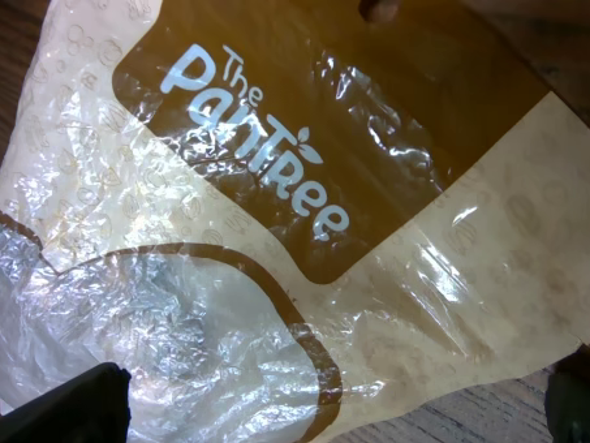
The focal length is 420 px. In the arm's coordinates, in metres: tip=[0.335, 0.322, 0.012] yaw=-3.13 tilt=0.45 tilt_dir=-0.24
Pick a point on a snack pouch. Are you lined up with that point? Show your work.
Snack pouch: at (321, 223)
Where the gripper would land: (368, 357)
Error right in the image ≈ -0.012 m
Error up in the image ≈ 0.034 m
Image right, in the arm's axes = (cos(yaw), sin(yaw)) = (cos(-3.13), sin(-3.13)) = (-1.000, -0.012)
Image up, in the arm's axes = (-sin(yaw), cos(yaw)) = (0.012, -1.000)
Move = error right × image right + error up × image up = -0.012 × (-1.000, -0.012) + 0.034 × (0.012, -1.000) = (0.012, -0.034) m
Target = tip + move = (0.335, 0.322) + (0.012, -0.034) = (0.347, 0.288) m
Length of the move = √(0.012² + (-0.034)²) = 0.036 m
Lined up (within 0.02 m)? 0.036 ≥ 0.02, so no
